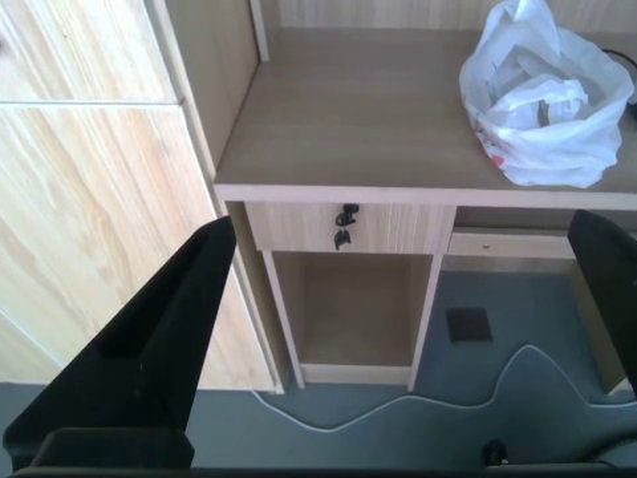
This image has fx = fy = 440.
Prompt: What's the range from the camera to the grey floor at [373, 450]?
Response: Approximately 89.5 cm

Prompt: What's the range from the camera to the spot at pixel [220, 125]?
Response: Approximately 55.3 cm

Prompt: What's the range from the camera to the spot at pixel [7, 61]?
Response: Approximately 43.8 cm

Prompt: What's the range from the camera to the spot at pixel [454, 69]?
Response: Approximately 67.2 cm

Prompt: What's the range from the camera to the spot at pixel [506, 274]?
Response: Approximately 112.8 cm

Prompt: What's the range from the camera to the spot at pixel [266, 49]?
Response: Approximately 69.7 cm

